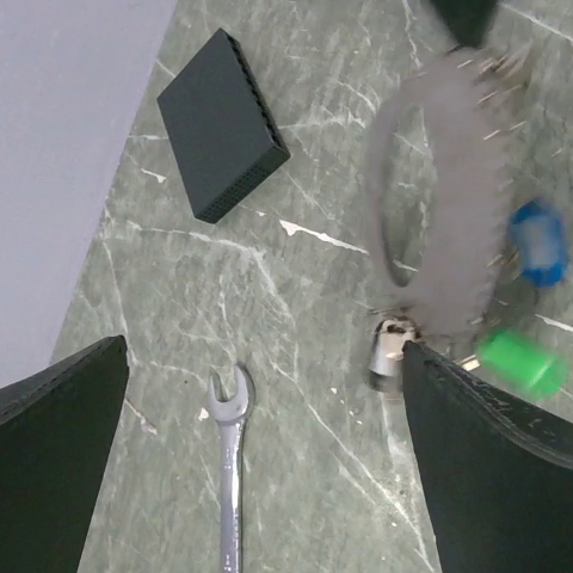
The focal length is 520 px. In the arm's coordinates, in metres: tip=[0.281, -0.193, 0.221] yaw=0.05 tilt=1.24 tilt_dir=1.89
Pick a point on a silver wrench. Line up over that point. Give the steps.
Silver wrench: pixel (230, 411)
Spot straight below the gripper: (490, 391)
Error right in the image ≈ -0.204 m
Error up in the image ≈ -0.009 m
Image right, in the arm's axes = (cos(yaw), sin(yaw)) = (cos(0.05), sin(0.05)) = (0.999, 0.050)
Image up, in the arm's axes = (-sin(yaw), cos(yaw)) = (-0.050, 0.999)
Move = error right * image right + error up * image up = -0.204 * (0.999, 0.050) + (-0.009) * (-0.050, 0.999) = (-0.203, -0.019) m
New position = tip + move = (0.281, -0.193) + (-0.203, -0.019) = (0.078, -0.212) m
Length of the move = sqrt((-0.203)^2 + (-0.019)^2) = 0.204 m
Lined up before the move (within 0.02 m)? 0.204 >= 0.02, so no
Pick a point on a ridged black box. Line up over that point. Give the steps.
Ridged black box: pixel (230, 152)
Spot straight below the gripper: (490, 391)
Error right in the image ≈ -0.189 m
Error up in the image ≈ 0.209 m
Image right, in the arm's axes = (cos(yaw), sin(yaw)) = (cos(0.05), sin(0.05)) = (0.999, 0.050)
Image up, in the arm's axes = (-sin(yaw), cos(yaw)) = (-0.050, 0.999)
Move = error right * image right + error up * image up = -0.189 * (0.999, 0.050) + 0.209 * (-0.050, 0.999) = (-0.199, 0.199) m
New position = tip + move = (0.281, -0.193) + (-0.199, 0.199) = (0.082, 0.006) m
Length of the move = sqrt((-0.199)^2 + 0.199^2) = 0.281 m
Lined up before the move (within 0.02 m)? 0.281 >= 0.02, so no
